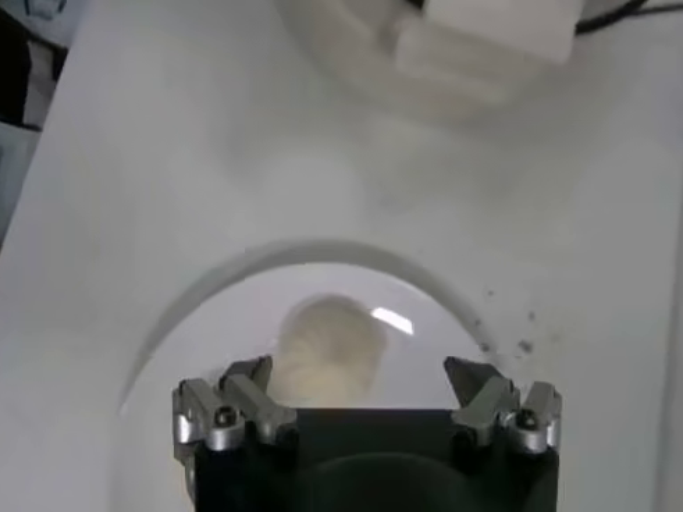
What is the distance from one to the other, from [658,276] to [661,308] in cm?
3.0

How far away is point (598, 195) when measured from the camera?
0.428 metres

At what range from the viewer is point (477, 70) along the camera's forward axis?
0.356 metres

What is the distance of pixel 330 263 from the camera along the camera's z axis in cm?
36.0

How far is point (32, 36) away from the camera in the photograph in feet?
2.624

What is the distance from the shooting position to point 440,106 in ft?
1.350

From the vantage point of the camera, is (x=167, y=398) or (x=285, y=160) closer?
(x=167, y=398)

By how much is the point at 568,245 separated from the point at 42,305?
443mm

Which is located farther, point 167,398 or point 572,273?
point 572,273

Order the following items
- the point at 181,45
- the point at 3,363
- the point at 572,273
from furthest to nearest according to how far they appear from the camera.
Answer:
1. the point at 572,273
2. the point at 181,45
3. the point at 3,363

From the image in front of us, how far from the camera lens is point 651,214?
0.435 m

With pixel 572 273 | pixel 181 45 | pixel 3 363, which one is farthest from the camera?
pixel 572 273

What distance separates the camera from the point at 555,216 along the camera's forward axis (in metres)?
0.419

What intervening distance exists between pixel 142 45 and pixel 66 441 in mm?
316

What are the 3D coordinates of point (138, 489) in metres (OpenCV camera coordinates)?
(-0.149, 0.171, 0.331)

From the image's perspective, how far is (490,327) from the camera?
39.6 centimetres

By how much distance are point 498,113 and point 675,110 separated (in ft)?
0.631

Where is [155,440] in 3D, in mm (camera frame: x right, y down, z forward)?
(-139, 137, 335)

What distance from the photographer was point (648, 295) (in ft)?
1.394

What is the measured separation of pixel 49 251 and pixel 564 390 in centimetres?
44.2

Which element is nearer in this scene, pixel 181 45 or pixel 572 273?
pixel 181 45

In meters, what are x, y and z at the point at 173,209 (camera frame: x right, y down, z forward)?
(-0.135, -0.037, 0.363)

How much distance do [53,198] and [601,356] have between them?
1.582 ft
